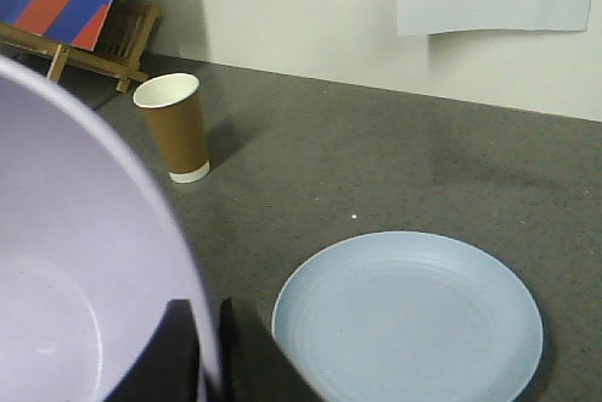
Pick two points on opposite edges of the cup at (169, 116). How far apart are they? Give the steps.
True span ≈ 14.0 cm
Opposite edges: (164, 75), (178, 182)
Apparent span = √((178 - 164)² + (182 - 75)²) = 108 px
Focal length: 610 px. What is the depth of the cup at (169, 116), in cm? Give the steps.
Depth = focal length · true span / apparent span = 610 · 14.0 / 108 = 79.1 cm
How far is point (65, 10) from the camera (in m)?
0.964
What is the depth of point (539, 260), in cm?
57.4
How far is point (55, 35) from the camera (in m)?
0.970
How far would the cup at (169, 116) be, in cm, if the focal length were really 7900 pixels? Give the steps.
Depth = focal length · true span / apparent span = 7900 · 14.0 / 108 = 1024.1 cm
